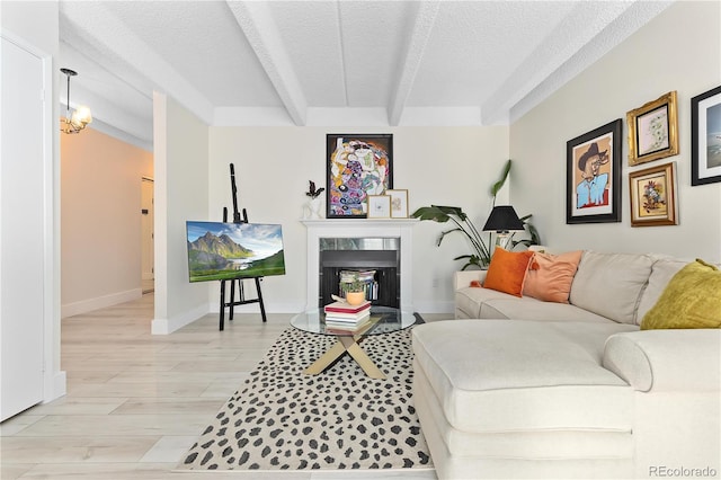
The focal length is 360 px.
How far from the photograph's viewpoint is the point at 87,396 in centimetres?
222

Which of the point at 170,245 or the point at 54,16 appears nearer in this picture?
the point at 54,16

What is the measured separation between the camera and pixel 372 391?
223 centimetres

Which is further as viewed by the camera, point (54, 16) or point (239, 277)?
point (239, 277)

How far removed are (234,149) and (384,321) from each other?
328cm

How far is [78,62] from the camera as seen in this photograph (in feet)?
11.2

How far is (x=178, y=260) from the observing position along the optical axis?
155 inches

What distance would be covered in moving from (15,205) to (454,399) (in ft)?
7.99

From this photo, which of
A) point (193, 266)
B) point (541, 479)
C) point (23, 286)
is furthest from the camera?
point (193, 266)

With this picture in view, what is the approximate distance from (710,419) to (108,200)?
21.1 ft

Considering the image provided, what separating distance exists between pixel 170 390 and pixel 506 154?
14.3ft

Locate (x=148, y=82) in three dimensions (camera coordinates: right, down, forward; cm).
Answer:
(-200, -148, 335)

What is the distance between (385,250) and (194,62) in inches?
115

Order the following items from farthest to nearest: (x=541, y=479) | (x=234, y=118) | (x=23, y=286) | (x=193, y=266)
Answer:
(x=234, y=118), (x=193, y=266), (x=23, y=286), (x=541, y=479)

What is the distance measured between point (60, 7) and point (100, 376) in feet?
8.29

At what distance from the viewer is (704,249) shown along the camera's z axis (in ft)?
6.88

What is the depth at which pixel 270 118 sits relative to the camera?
459cm

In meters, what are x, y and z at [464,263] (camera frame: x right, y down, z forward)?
(1.34, 0.30, 4.57)

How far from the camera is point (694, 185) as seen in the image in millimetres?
2135

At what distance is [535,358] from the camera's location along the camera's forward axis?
1344 millimetres

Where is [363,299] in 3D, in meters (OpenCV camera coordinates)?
(0.02, 0.43, 2.56)

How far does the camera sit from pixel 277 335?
3561mm

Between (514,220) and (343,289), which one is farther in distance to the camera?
(343,289)
